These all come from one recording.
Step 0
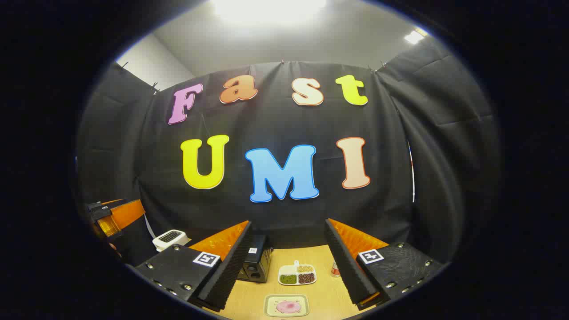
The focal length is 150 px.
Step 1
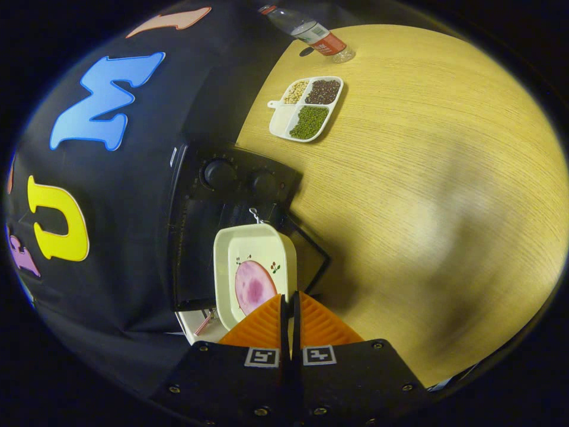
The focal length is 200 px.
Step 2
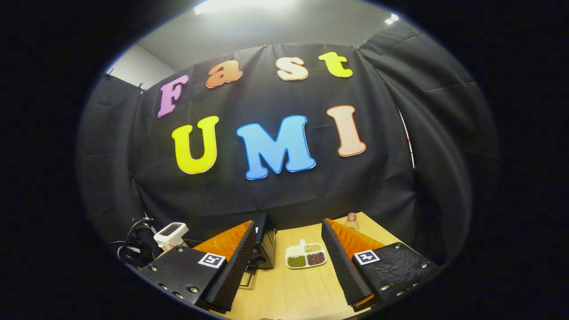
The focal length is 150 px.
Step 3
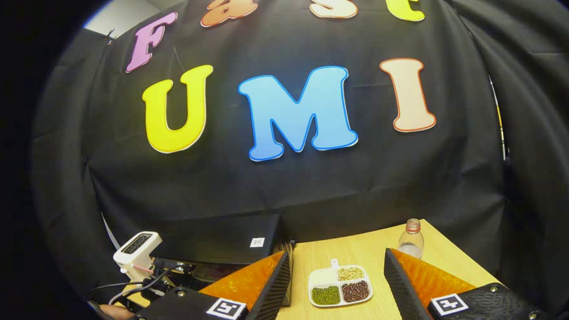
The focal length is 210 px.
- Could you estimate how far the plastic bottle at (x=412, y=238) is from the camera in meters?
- About 0.330 metres from the camera.
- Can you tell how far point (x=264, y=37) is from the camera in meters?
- 0.570 metres.
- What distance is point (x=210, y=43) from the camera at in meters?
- That's 0.589 metres.
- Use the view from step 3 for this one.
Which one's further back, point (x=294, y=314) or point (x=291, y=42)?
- Point (x=291, y=42) lies farther out.
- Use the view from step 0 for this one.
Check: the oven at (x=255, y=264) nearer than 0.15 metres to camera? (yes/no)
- No.
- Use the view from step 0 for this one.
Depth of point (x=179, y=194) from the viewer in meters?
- Somewhere near 0.631 metres.
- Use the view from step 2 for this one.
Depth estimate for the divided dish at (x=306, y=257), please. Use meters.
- Roughly 0.427 metres from the viewpoint.
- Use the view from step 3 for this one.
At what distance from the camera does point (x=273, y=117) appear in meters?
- Looks like 0.599 metres.
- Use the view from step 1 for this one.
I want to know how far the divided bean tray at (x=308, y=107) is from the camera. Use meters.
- Approximately 0.284 metres.
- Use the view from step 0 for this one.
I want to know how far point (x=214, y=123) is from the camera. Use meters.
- That's 0.685 metres.
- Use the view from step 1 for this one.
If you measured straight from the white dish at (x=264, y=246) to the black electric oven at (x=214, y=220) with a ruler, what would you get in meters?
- About 0.115 metres apart.
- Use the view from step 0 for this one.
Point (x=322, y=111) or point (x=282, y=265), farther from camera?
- Looks like point (x=322, y=111).
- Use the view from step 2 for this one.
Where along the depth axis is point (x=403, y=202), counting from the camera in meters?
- 0.638 metres.
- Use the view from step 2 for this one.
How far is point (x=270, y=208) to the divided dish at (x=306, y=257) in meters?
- Roughly 0.330 metres.
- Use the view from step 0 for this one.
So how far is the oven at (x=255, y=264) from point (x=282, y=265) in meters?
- It comes to 0.249 metres.
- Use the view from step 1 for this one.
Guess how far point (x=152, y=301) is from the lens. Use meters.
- It's about 0.501 metres away.
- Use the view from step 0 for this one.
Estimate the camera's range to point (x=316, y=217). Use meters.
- That's 0.655 metres.
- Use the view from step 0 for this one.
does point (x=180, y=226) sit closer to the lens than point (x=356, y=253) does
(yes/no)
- No.
